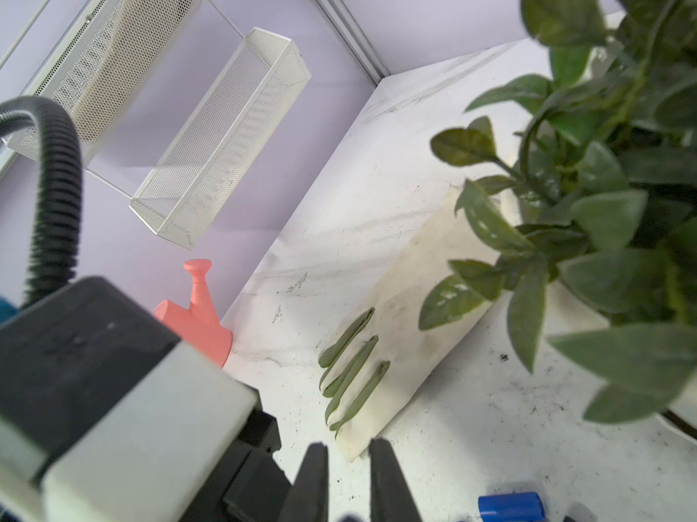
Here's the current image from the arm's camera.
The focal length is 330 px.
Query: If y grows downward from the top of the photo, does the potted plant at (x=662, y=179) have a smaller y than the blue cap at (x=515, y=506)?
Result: yes
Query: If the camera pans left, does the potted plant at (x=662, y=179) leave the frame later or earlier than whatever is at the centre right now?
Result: earlier
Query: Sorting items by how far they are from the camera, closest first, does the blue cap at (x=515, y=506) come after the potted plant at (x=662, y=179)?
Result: yes
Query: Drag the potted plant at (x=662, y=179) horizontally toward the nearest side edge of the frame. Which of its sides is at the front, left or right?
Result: right
